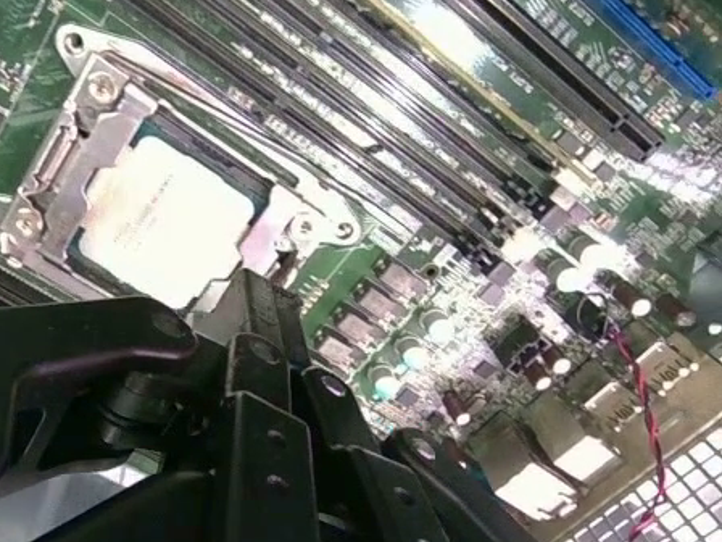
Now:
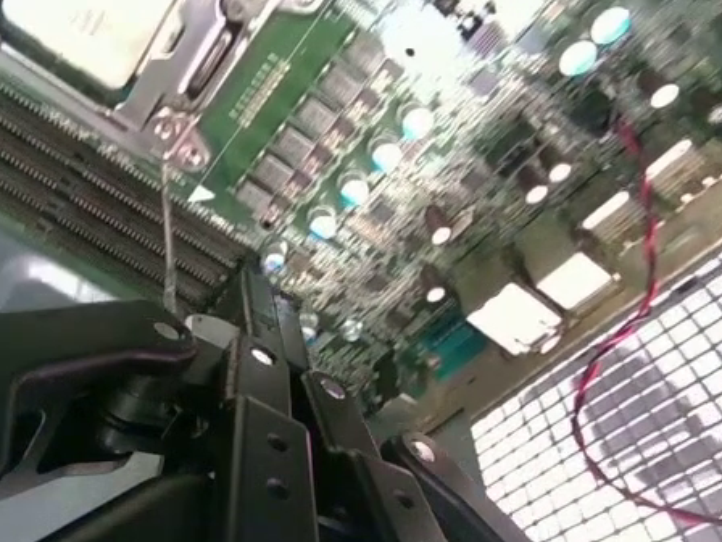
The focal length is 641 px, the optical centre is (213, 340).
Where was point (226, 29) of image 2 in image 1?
[278, 260]
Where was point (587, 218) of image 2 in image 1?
[587, 401]
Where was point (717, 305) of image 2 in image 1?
[715, 486]
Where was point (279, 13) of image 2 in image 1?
[321, 245]
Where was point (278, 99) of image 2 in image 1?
[318, 310]
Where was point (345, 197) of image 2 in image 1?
[378, 390]
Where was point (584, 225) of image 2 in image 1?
[584, 405]
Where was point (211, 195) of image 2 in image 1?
hidden
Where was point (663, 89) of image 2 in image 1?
[639, 302]
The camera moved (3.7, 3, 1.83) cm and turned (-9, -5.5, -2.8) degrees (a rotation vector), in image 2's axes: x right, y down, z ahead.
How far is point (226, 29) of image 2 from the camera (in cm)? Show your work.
Match in image 1: (278, 260)
Lens distortion: small
With the camera's turn undone = (278, 260) rotated by (9, 5.5, 2.8) degrees = (351, 158)
Shift in y = 158 - 29 = 129 px
Pixels from centre = 158 - 340 = -182 px
Depth = (focal length * move down - pixels from centre * move ahead) / shift = (641 * 3 - (-182) * 1.83) / 129 = (1923 - (-333.06)) / 129 = 2256.06 / 129 = 17.5 cm
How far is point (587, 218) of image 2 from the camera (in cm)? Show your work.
Match in image 1: (587, 401)
Lens distortion: small
With the camera's turn undone = (587, 401) rotated by (9, 5.5, 2.8) degrees = (671, 322)
Shift in y = 322 - 218 = 104 px
Pixels from centre = 322 - 340 = -18 px
Depth = (focal length * move down - pixels from centre * move ahead) / shift = (641 * 3 - (-18) * 1.83) / 104 = (1923 - (-32.94)) / 104 = 1955.94 / 104 = 18.8 cm
